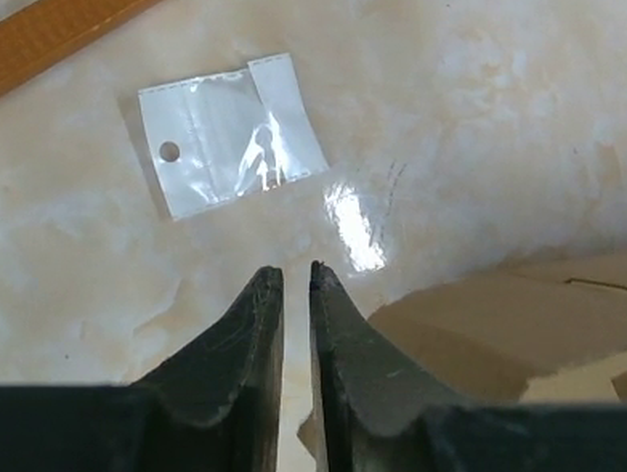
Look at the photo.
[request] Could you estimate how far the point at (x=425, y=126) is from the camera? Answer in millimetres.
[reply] 276 mm
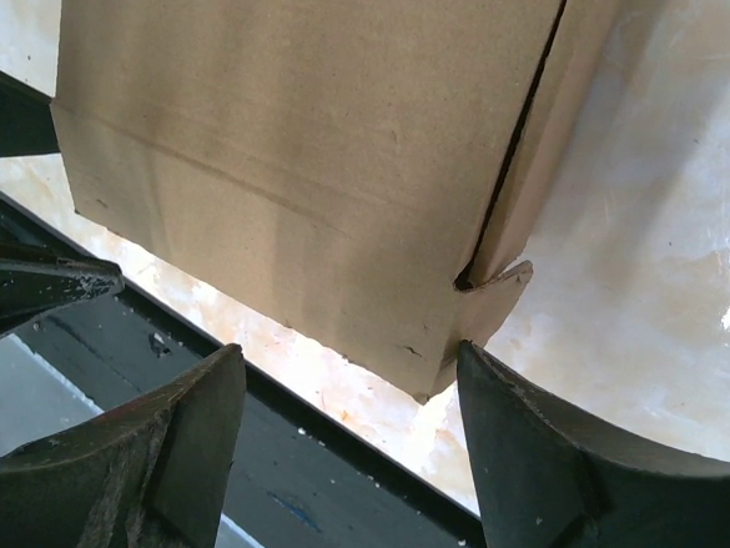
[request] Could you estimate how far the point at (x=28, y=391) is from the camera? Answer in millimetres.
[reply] 461 mm
